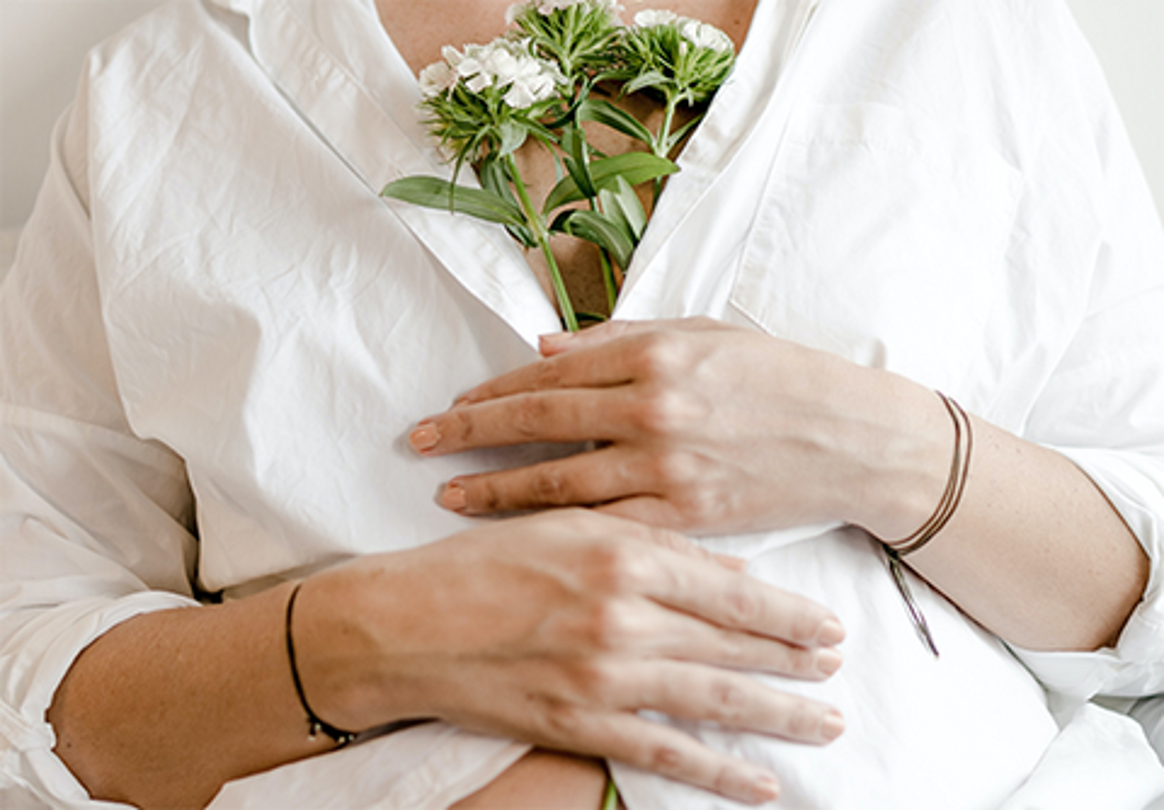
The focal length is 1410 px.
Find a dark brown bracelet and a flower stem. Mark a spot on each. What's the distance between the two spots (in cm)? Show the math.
Dark brown bracelet: at (299, 685), depth ≈ 47.8 cm
Flower stem: at (544, 246), depth ≈ 52.1 cm
Gap across the image ≈ 17.4 cm
Depth gap = 52.1 - 47.8 = 4.3 cm
Total distance = √(gap across the image² + depth gap²) = √(17.4² + 4.3²) = 17.9 cm
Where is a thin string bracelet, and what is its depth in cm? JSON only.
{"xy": [934, 520], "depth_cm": 49.4}
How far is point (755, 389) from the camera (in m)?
0.47
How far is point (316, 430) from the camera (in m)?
0.52
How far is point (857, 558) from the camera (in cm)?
50.7
